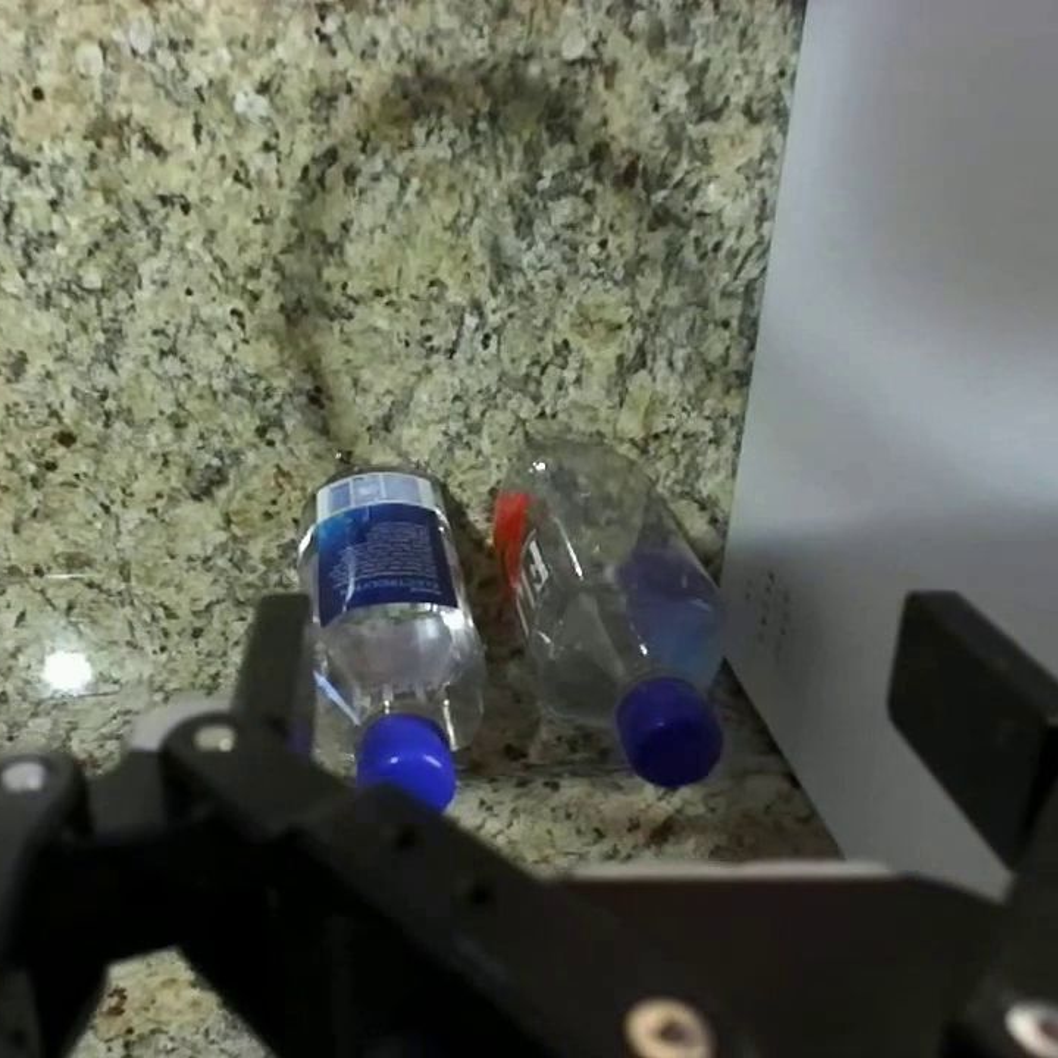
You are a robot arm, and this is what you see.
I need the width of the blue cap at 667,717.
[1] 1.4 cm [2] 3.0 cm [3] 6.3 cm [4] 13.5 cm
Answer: [2]
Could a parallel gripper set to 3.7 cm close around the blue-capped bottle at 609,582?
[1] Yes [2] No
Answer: [2]
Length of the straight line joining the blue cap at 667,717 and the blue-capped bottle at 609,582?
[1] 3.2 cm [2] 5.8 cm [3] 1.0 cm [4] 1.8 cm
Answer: [2]
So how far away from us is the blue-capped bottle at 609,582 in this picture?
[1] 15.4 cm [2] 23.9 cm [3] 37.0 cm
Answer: [3]
